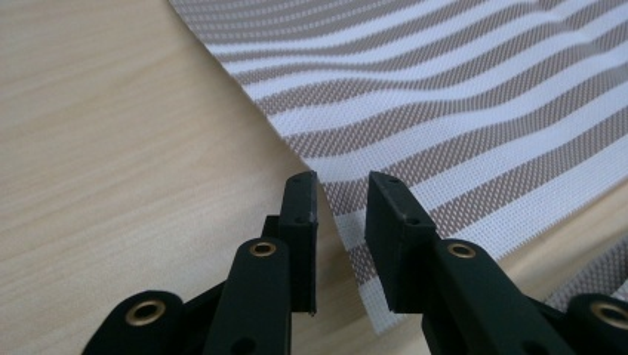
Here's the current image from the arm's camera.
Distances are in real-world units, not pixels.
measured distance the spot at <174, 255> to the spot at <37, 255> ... 5 cm
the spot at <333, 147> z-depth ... 15 cm
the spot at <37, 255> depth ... 12 cm
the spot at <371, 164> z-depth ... 14 cm
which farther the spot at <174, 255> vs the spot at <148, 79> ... The spot at <148, 79>
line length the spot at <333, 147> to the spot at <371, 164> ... 2 cm
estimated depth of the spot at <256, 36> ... 19 cm
